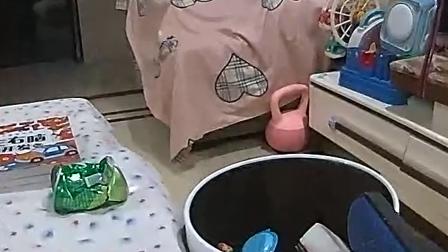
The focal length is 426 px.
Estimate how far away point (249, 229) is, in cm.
44.7
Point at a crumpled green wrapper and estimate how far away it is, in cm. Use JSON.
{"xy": [89, 186], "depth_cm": 43.9}
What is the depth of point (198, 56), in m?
1.567
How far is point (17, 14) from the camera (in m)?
3.619
